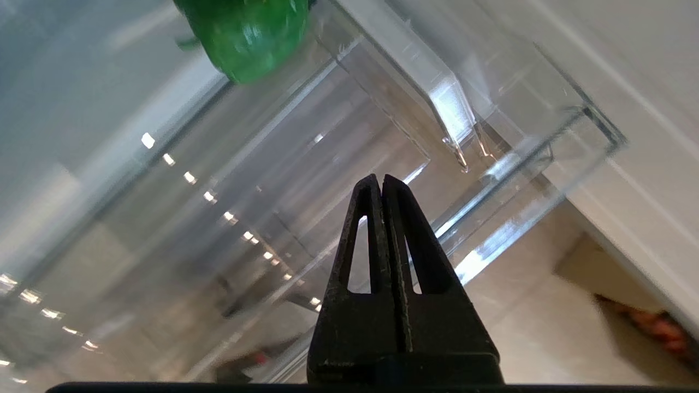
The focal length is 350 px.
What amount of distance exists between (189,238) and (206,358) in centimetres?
11.6

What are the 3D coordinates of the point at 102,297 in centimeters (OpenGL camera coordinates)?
(-24.2, -9.5, -33.9)

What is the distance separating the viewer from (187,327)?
0.335 m

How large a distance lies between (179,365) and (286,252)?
0.151 meters

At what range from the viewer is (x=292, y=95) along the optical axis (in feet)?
1.024

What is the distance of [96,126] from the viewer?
298 millimetres

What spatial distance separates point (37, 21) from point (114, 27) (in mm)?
59

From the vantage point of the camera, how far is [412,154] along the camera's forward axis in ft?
1.013

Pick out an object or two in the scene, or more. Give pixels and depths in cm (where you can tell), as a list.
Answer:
- pepper (245, 33): 22.3 cm
- clear drawer wall (508, 163)

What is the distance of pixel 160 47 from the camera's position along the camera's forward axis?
0.958ft

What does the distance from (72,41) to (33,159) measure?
0.105 metres

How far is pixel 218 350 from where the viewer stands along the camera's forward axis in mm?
330

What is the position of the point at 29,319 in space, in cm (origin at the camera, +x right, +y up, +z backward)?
(-31.3, -11.5, -33.9)

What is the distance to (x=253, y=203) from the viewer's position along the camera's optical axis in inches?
12.83

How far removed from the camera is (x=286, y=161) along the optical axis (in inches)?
12.65
